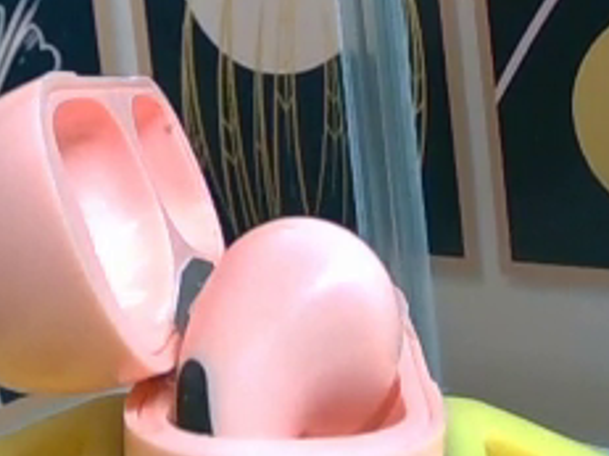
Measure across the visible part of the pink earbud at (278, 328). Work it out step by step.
True span ≈ 1.5 cm
Opposite edges: (188, 323), (401, 335)
Span in the image = √((401 - 188)² + (335 - 323)²) = 213 px
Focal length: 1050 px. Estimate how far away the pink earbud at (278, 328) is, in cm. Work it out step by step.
Depth = focal length · true span / span in the image = 1050 · 1.5 / 213 = 7.4 cm
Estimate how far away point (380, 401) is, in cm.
7.3
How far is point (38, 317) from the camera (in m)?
0.073
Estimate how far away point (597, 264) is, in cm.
77.9
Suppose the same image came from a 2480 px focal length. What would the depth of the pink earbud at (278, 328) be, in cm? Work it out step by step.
Depth = focal length · true span / span in the image = 2480 · 1.5 / 213 = 17.5 cm
